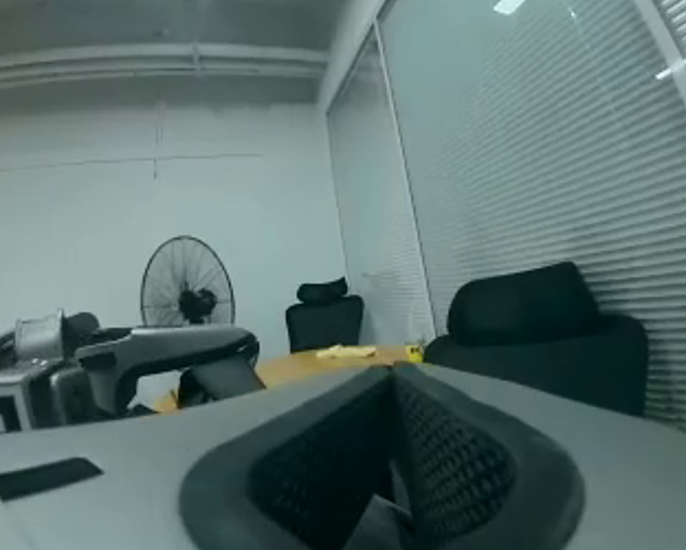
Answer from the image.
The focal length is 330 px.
The z-distance from the camera to point (x=676, y=62) is 0.34 m.
The z-distance from the camera to point (x=355, y=86) is 1.78 m.
The z-distance from the camera to point (x=273, y=9) is 2.17 m.
The z-distance from the camera to point (x=108, y=210) is 2.19 m.
The z-distance from the camera to point (x=618, y=45) is 0.44 m.
The z-distance from the camera to point (x=102, y=177) is 2.18 m.
Point (x=280, y=128) appears at a camera distance of 2.48 m.
The estimated distance from point (x=280, y=128) to point (x=102, y=177) is 1.40 m.
